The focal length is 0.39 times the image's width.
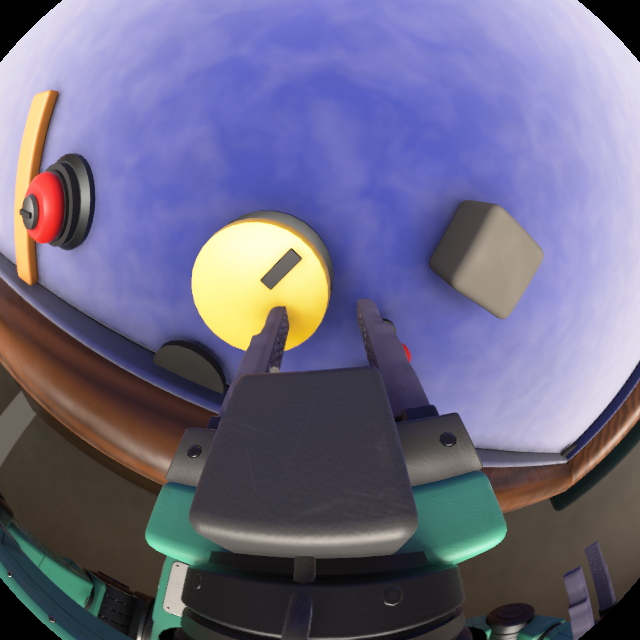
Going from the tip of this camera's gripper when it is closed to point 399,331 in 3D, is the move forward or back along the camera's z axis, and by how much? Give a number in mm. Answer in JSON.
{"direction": "forward", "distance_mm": 59}

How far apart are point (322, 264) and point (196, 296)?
0.10 m

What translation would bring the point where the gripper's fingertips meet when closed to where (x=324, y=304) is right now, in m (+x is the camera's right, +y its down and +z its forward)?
(0.001, -0.006, 0.000)

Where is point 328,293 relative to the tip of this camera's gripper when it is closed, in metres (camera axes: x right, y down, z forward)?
(0.004, -0.014, 0.000)

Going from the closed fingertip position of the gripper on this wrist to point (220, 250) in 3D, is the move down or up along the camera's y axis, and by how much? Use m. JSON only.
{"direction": "up", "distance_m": 0.041}

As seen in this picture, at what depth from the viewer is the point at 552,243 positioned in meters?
0.17

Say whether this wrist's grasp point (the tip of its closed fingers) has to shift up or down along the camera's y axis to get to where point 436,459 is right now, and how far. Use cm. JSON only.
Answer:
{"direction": "down", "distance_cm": 3.8}

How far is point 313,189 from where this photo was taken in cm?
16.9

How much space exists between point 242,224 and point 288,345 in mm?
93

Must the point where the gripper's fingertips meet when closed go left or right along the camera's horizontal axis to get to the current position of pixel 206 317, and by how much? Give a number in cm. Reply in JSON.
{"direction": "left", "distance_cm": 8.8}

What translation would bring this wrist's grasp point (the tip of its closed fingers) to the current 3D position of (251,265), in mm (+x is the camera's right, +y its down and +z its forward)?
(-46, -31, -16)

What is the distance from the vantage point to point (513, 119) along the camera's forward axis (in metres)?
0.12

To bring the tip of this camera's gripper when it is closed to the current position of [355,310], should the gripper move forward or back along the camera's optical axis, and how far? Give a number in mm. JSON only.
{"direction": "forward", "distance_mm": 49}

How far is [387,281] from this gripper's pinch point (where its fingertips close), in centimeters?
7.2

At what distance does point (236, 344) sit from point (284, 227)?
0.10m

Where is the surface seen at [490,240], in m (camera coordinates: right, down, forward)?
(0.112, -0.052, 0.130)

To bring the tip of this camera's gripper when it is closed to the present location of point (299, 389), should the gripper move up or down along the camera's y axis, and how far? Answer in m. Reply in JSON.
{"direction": "down", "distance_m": 0.018}

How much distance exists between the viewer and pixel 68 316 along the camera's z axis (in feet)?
0.66

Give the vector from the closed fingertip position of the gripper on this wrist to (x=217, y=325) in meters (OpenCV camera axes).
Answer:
(-0.079, 0.009, 0.007)

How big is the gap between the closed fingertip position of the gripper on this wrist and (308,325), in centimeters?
1.4
